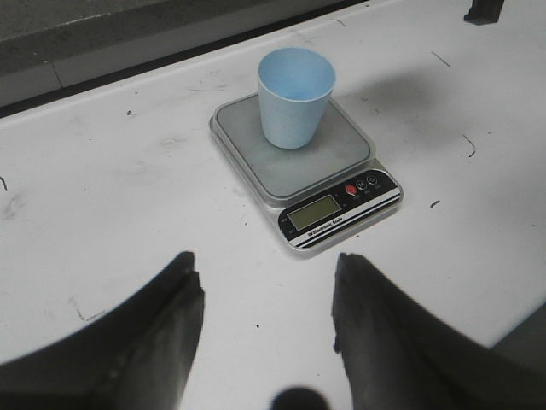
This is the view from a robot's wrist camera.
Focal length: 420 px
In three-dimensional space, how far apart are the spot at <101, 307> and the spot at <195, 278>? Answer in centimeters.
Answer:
30.6 cm
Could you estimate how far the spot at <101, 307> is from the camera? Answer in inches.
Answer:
14.8 in
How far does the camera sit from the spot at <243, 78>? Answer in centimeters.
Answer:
56.3 cm
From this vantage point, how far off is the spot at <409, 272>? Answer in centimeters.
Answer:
41.7 cm
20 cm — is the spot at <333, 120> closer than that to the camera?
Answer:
no
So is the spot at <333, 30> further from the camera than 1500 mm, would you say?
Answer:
no
